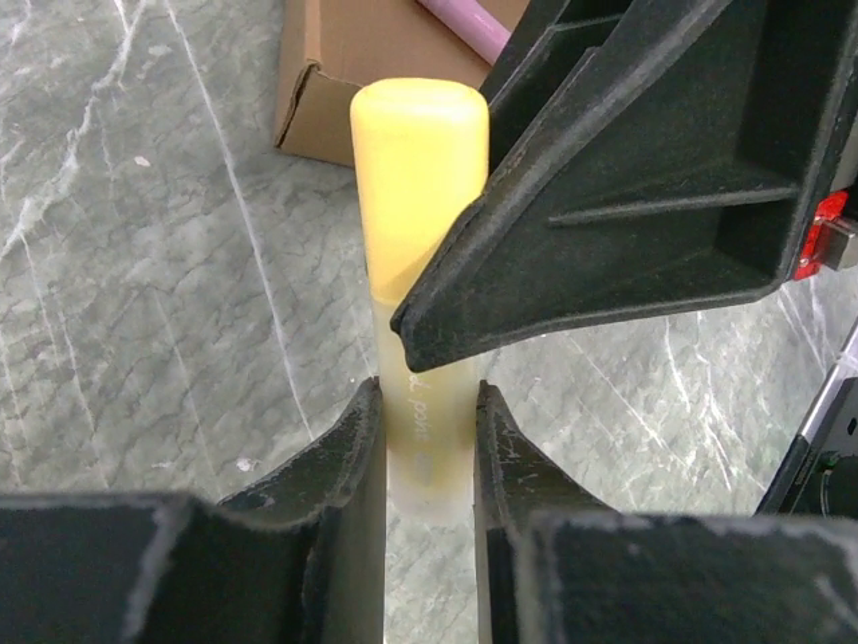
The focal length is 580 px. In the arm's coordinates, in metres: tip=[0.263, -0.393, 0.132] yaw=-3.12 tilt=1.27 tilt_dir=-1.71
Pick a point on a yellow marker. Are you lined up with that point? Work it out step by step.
Yellow marker: at (420, 120)
Going straight down, the gripper lands at: (323, 445)
Gap right in the picture ≈ -0.034 m, after correcting for the viewing angle (in raw pixels, the point is right of the landing spot)
Gap up in the picture ≈ 0.028 m
Picture right, in the arm's axes = (cos(yaw), sin(yaw)) = (cos(-3.12), sin(-3.12)) = (-1.000, -0.022)
Picture up, in the arm's axes = (-sin(yaw), cos(yaw)) = (0.022, -1.000)
Move = gap right · picture right + gap up · picture up = -0.034 · (-1.000, -0.022) + 0.028 · (0.022, -1.000) = (0.035, -0.027) m
Goal = tip + move = (0.263, -0.393) + (0.035, -0.027) = (0.298, -0.420) m
Distance to move = √(0.035² + (-0.027)²) = 0.044 m
Lined up (within 0.02 m)? 0.044 ≥ 0.02, so no
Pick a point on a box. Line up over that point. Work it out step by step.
Box: at (357, 43)
Going straight down, the gripper lands at: (323, 445)
Gap right in the picture ≈ -0.006 m, after correcting for the viewing angle (in raw pixels, the point is right of the landing spot)
Gap up in the picture ≈ 0.204 m
Picture right, in the arm's axes = (cos(yaw), sin(yaw)) = (cos(-3.12), sin(-3.12)) = (-1.000, -0.022)
Picture up, in the arm's axes = (-sin(yaw), cos(yaw)) = (0.022, -1.000)
Move = gap right · picture right + gap up · picture up = -0.006 · (-1.000, -0.022) + 0.204 · (0.022, -1.000) = (0.010, -0.204) m
Goal = tip + move = (0.263, -0.393) + (0.010, -0.204) = (0.273, -0.597) m
Distance to move = √(0.010² + (-0.204)²) = 0.204 m
Already lined up (within 0.02 m)? 0.204 ≥ 0.02, so no
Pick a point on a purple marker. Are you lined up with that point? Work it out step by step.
Purple marker: at (479, 34)
Going straight down, the gripper lands at: (323, 445)
Gap right in the picture ≈ 0.058 m
Gap up in the picture ≈ 0.229 m
Picture right, in the arm's axes = (cos(yaw), sin(yaw)) = (cos(-3.12), sin(-3.12)) = (-1.000, -0.022)
Picture up, in the arm's axes = (-sin(yaw), cos(yaw)) = (0.022, -1.000)
Move = gap right · picture right + gap up · picture up = 0.058 · (-1.000, -0.022) + 0.229 · (0.022, -1.000) = (-0.053, -0.230) m
Goal = tip + move = (0.263, -0.393) + (-0.053, -0.230) = (0.210, -0.623) m
Distance to move = √((-0.053)² + (-0.230)²) = 0.236 m
Lined up (within 0.02 m)? 0.236 ≥ 0.02, so no
